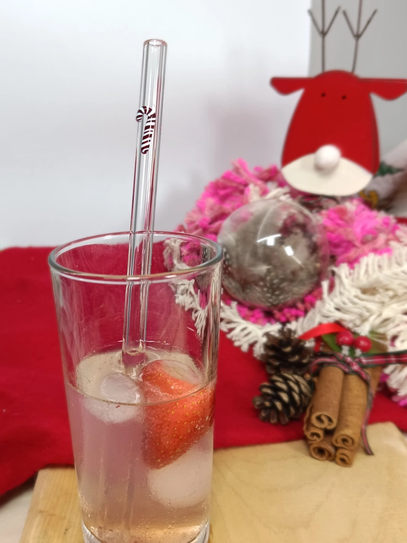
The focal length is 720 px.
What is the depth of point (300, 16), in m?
0.716
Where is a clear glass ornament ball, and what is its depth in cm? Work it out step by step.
Pixel: (272, 253)
Endpoints: (241, 302), (303, 207)
Size in pixels = √((303 - 241)² + (302 - 207)²) = 113 px
Physical size ≈ 8.1 cm
Distance from the camera = focal length × physical size / size in pixels = 720 × 8.1 / 113 = 51.6 cm
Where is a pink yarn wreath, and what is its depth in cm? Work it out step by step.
Pixel: (337, 223)
Endpoints: (192, 210), (390, 251)
Size in pixels = √((390 - 192)² + (251 - 210)²) = 202 px
Physical size ≈ 15.2 cm
Distance from the camera = focal length × physical size / size in pixels = 720 × 15.2 / 202 = 54.2 cm
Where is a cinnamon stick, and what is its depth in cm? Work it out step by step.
Pixel: (353, 409)
Endpoints: (341, 464), (368, 368)
Size in pixels = √((368 - 341)² + (464 - 368)²) = 100 px
Physical size ≈ 5.7 cm
Distance from the camera = focal length × physical size / size in pixels = 720 × 5.7 / 100 = 41.0 cm
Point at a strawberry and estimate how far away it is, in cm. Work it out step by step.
Pixel: (174, 418)
Endpoints: (161, 467), (182, 381)
Size in pixels = √((182 - 161)² + (467 - 381)²) = 89 px
Physical size ≈ 4.0 cm
Distance from the camera = focal length × physical size / size in pixels = 720 × 4.0 / 89 = 32.4 cm
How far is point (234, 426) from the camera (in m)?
0.411
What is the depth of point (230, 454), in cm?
39.9
